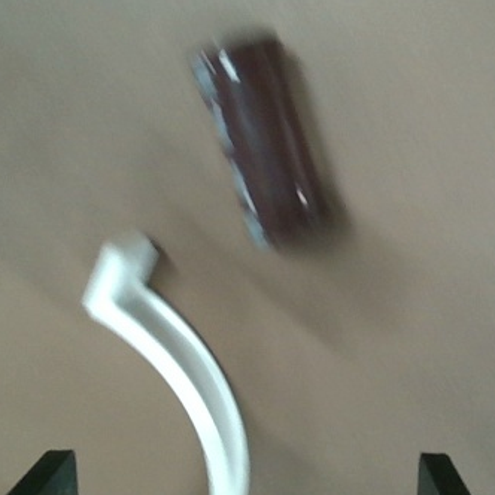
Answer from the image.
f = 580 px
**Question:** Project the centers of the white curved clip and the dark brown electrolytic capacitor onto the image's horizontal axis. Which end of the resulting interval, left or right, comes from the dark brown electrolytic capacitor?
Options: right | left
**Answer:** right

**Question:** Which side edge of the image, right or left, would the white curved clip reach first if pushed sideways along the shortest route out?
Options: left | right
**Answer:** left

